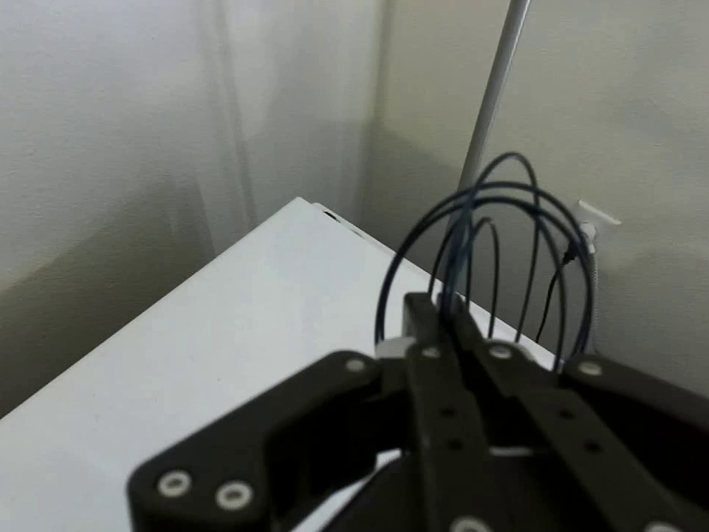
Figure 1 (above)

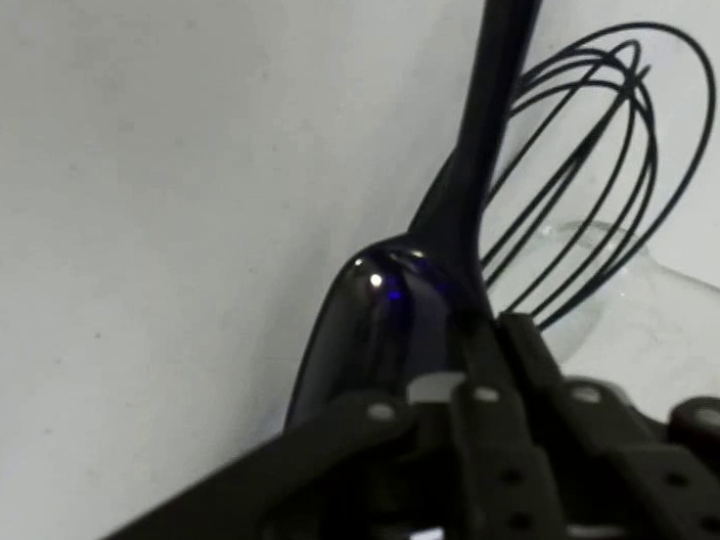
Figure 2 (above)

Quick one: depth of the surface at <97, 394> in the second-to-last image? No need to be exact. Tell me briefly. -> I'd estimate 44 centimetres.
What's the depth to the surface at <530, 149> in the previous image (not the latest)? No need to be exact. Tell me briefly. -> The camera is 85 centimetres from the surface at <530, 149> in the previous image (not the latest).
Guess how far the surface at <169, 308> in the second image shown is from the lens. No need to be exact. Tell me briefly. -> Its depth is about 20 centimetres.
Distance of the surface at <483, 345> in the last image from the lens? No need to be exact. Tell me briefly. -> About 15 centimetres.
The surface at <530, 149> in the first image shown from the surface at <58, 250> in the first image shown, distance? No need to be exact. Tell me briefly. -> Straight line: 68 centimetres.
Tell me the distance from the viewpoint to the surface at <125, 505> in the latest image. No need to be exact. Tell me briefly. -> That's 22 centimetres.
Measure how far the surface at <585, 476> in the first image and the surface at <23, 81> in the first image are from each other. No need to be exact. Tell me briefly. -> ~59 centimetres
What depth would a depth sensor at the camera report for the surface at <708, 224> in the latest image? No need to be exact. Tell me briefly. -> Around 34 centimetres.
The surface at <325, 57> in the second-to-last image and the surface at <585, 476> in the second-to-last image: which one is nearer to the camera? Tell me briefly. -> The surface at <585, 476> in the second-to-last image is closer.
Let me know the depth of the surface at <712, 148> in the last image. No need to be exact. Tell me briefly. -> Around 32 centimetres.
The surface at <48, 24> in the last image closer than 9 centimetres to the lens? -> No.
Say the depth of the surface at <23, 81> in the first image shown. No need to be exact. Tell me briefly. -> Depth: 51 centimetres.
